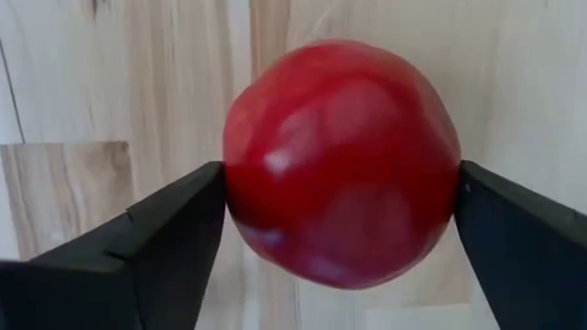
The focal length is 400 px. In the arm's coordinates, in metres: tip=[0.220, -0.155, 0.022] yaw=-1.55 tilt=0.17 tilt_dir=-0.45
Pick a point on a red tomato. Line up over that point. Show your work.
Red tomato: at (339, 161)
Where the gripper would land: (342, 182)
Offset right in the picture: about -0.005 m
Offset up in the picture: about 0.013 m
Picture right, in the arm's axes = (cos(yaw), sin(yaw)) = (cos(-1.55), sin(-1.55)) = (0.021, -1.000)
Picture up, in the arm's axes = (-sin(yaw), cos(yaw)) = (1.000, 0.021)
Move = offset right * picture right + offset up * picture up = -0.005 * (0.021, -1.000) + 0.013 * (1.000, 0.021) = (0.013, 0.005) m
Goal = tip + move = (0.220, -0.155) + (0.013, 0.005) = (0.233, -0.150) m
Distance to move = sqrt(0.013^2 + 0.005^2) = 0.014 m
Lined up before moving (within 0.02 m)? 0.014 < 0.02, so yes
